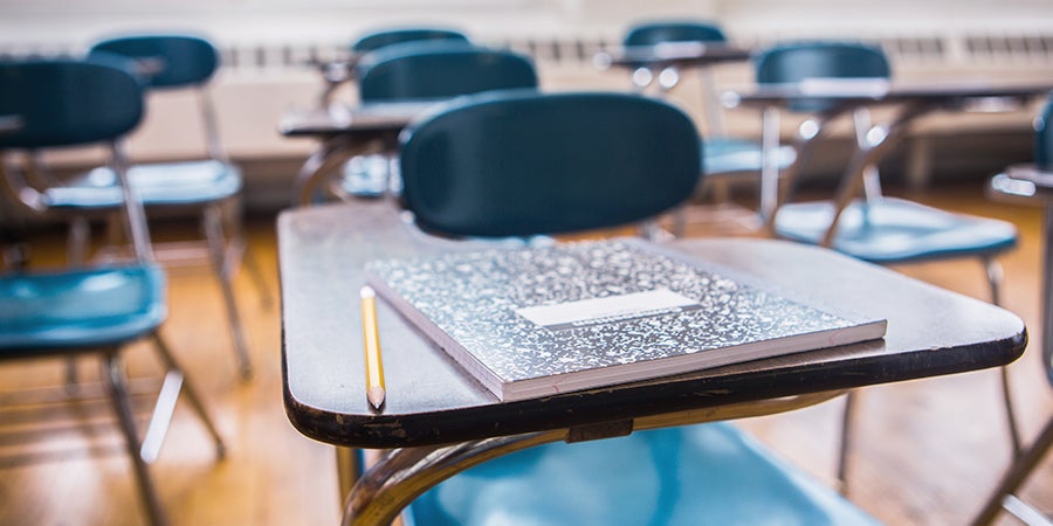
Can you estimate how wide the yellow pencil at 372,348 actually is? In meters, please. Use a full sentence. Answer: The true width of the yellow pencil at 372,348 is 0.008 m.
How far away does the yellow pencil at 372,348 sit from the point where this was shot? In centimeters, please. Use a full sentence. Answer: The yellow pencil at 372,348 appears at a camera distance of 76.7 cm.
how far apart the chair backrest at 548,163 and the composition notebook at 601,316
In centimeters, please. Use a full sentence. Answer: The composition notebook at 601,316 lies at a distance from the chair backrest at 548,163 of about 53.7 cm.
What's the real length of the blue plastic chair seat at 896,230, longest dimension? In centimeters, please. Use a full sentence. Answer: Physically, the blue plastic chair seat at 896,230 is about 34.2 cm in length.
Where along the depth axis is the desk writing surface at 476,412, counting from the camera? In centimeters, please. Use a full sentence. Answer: Along the camera's viewing axis, the desk writing surface at 476,412 is 72.0 cm out.
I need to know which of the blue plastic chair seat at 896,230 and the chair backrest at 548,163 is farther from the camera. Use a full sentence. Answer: Between the blue plastic chair seat at 896,230 and the chair backrest at 548,163, the greater distance from the camera belongs to the blue plastic chair seat.
